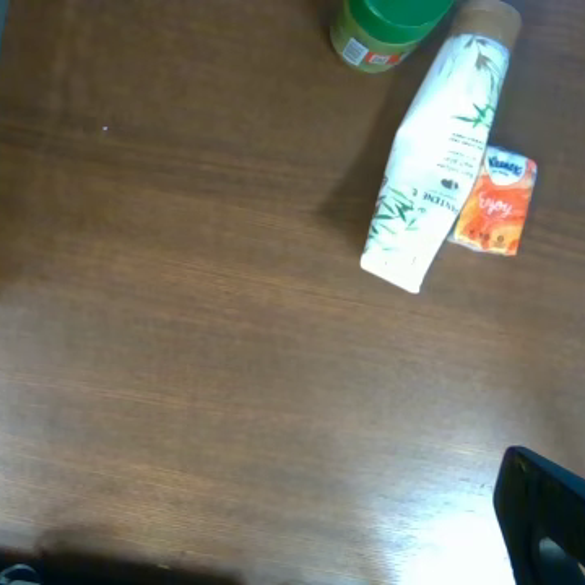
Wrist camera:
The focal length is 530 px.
how long is the orange box at pixel [489, 226] actually, not in the image
A. 7.8 cm
B. 15.9 cm
A.
